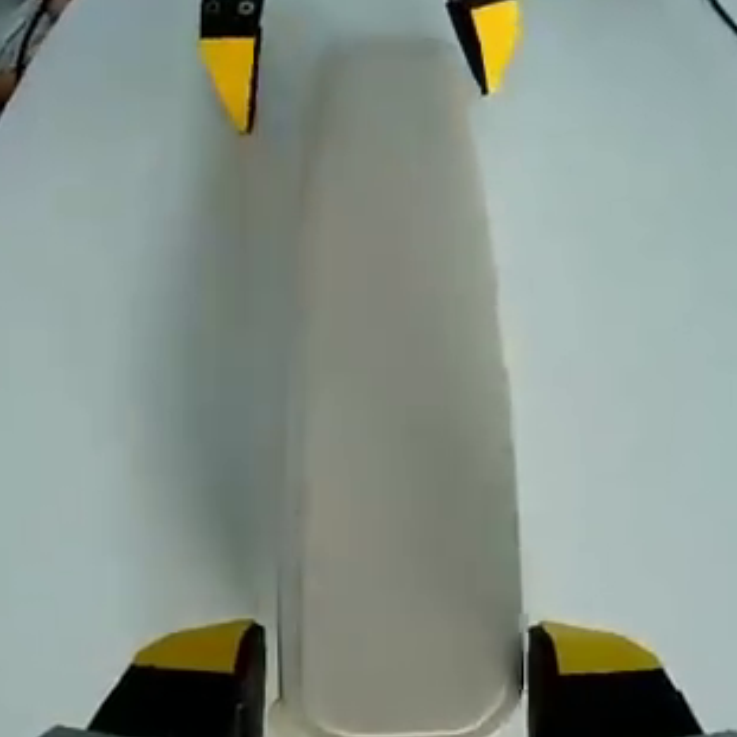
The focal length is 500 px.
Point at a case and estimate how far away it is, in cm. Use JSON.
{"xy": [387, 406], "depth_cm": 11.4}
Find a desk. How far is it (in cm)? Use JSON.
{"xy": [714, 432], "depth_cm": 15.3}
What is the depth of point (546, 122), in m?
0.195
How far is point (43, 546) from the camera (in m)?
0.124
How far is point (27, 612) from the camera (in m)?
0.117
